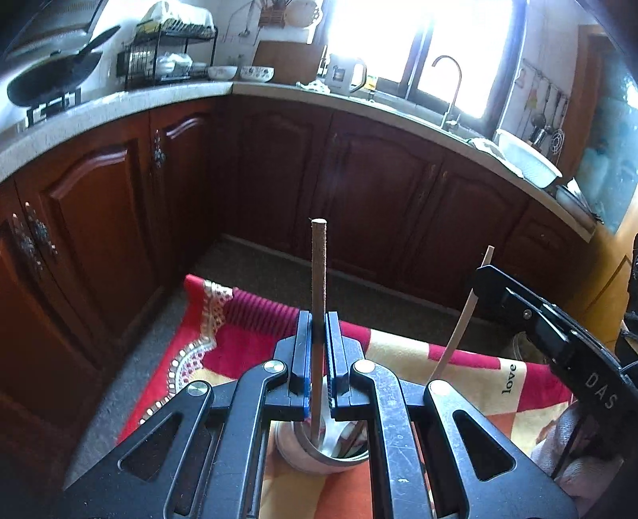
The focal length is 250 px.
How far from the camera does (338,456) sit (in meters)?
0.176

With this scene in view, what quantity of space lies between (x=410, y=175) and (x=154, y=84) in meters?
1.083

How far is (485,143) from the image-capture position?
0.668 meters

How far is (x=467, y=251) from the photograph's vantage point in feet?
2.925

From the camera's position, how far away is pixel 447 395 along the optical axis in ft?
0.197

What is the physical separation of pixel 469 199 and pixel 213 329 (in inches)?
35.56

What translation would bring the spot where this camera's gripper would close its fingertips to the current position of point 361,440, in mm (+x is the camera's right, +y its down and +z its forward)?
(42, 126, 45)

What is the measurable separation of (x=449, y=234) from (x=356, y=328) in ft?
2.479

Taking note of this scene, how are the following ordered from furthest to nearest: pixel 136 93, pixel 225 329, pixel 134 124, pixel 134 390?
pixel 134 390 > pixel 134 124 > pixel 136 93 > pixel 225 329

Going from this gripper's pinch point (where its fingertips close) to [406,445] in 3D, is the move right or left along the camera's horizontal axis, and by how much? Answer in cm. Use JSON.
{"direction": "right", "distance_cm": 2.2}

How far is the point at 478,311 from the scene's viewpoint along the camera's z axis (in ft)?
3.529

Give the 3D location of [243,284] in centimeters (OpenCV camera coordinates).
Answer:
(-30.9, 10.0, 102.6)

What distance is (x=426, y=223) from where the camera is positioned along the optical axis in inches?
34.65

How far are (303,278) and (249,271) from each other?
0.246m

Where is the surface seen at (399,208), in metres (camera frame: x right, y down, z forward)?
(0.317, -0.201, 0.877)

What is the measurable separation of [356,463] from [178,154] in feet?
2.783

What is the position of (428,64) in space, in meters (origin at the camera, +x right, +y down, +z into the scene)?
(0.612, -1.072, 0.913)

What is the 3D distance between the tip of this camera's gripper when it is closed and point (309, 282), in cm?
99.0

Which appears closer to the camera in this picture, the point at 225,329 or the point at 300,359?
the point at 300,359

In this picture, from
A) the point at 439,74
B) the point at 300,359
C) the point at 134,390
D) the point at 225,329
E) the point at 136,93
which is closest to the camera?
the point at 300,359

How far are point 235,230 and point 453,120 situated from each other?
1224 mm

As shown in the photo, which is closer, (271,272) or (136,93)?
(136,93)

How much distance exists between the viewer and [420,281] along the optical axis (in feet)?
3.460

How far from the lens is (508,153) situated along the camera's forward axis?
2.396 feet

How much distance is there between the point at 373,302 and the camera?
1104mm

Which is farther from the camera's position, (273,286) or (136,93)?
(273,286)

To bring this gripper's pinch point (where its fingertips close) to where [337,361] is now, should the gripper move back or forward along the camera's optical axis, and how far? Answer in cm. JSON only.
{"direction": "back", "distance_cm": 4.7}
